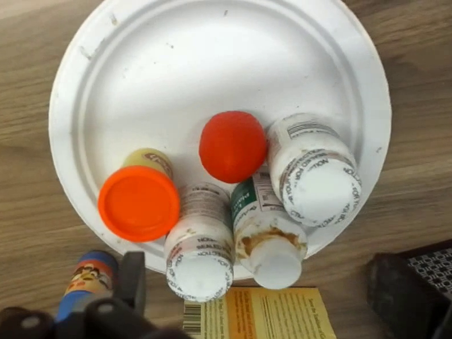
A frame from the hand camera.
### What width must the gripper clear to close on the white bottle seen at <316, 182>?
4.3 cm wide.

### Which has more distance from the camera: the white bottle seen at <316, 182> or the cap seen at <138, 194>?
My answer is the cap.

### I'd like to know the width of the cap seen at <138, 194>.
Just about 5.0 cm.

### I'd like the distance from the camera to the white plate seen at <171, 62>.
The camera is 26.8 cm from the white plate seen at <171, 62>.

